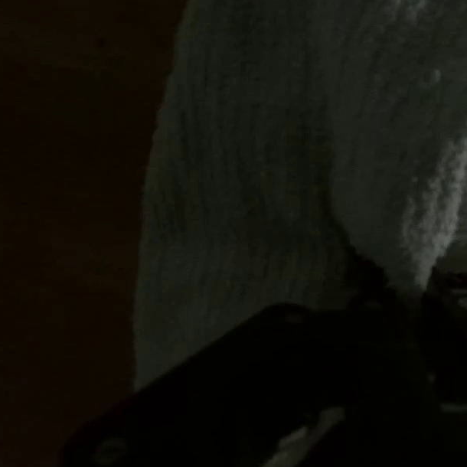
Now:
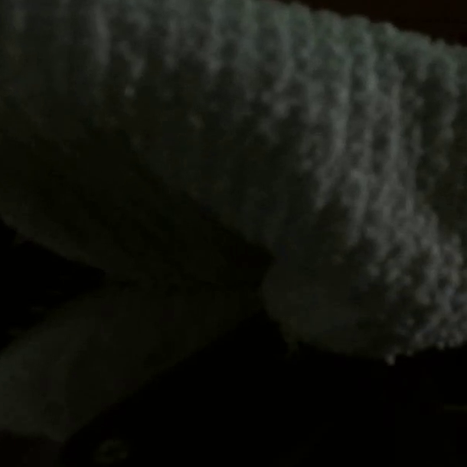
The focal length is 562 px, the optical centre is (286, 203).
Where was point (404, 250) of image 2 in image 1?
moved
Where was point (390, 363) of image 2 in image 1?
on the gripper
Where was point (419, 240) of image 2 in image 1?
moved
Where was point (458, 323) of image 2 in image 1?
on the gripper
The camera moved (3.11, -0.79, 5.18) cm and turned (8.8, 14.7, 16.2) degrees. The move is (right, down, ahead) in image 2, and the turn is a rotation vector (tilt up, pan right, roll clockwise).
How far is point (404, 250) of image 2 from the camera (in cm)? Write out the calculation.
In image 1: it moved, so can't triangulate
Depth by eye: about 7.7 cm
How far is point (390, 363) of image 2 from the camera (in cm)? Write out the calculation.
In image 1: it moves with the camera, so can't triangulate
Depth by eye: about 9.6 cm
